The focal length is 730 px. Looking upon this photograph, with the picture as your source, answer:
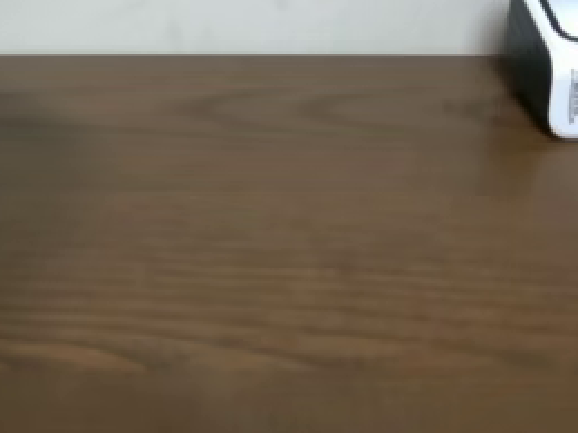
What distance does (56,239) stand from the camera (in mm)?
393

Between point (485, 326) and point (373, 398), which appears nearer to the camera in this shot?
point (373, 398)

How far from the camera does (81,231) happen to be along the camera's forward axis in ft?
1.32

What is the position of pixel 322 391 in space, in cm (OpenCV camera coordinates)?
(1.4, 7.5, 31.7)

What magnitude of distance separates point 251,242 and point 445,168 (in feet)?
0.47

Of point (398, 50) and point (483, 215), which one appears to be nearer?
point (483, 215)

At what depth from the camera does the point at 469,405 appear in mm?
313

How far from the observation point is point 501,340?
1.128 feet

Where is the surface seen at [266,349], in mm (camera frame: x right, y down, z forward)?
(-11, 60, 335)

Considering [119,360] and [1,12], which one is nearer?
[119,360]

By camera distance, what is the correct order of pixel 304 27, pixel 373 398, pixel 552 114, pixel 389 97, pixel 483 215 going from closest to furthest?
pixel 373 398
pixel 483 215
pixel 552 114
pixel 389 97
pixel 304 27

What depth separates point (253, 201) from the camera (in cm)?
42.8

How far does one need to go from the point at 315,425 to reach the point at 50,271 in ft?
0.53

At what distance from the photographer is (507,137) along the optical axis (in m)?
0.50

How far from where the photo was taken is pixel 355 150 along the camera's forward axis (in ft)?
1.57

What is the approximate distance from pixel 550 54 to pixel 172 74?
0.28 metres

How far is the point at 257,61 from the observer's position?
58.9cm

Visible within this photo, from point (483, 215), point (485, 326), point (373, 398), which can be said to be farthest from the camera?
point (483, 215)

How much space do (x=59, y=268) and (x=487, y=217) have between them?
24.0 centimetres

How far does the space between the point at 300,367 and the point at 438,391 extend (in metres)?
0.06

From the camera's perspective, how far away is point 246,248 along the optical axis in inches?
15.48

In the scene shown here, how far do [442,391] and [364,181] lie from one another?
0.537 feet

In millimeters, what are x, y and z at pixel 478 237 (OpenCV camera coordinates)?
(105, 11, 407)
